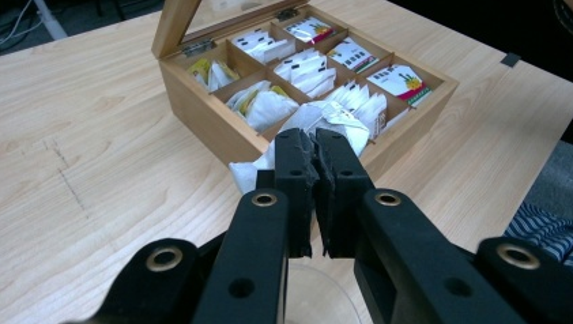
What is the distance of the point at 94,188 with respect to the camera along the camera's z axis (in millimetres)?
290

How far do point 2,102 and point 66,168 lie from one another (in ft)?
0.482

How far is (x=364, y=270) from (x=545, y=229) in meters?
0.380

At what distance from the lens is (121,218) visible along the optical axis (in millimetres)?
273

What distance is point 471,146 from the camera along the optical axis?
364 mm

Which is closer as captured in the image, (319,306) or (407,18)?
(319,306)

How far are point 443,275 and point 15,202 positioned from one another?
1.181 feet

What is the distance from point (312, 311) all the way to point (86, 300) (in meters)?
0.177

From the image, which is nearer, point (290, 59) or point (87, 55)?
point (290, 59)

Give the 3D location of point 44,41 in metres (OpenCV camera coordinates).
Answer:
(-1.305, -0.649, 1.584)

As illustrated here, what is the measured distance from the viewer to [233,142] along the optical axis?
0.268 m

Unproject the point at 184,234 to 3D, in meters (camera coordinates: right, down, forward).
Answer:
(-0.092, 0.066, 0.267)

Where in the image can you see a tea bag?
(332, 117)

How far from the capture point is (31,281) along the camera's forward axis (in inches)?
9.23

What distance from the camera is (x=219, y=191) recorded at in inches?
11.75

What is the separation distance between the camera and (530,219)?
370 mm

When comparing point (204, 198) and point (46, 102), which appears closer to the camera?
point (204, 198)

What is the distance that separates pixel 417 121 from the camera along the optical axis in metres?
0.277
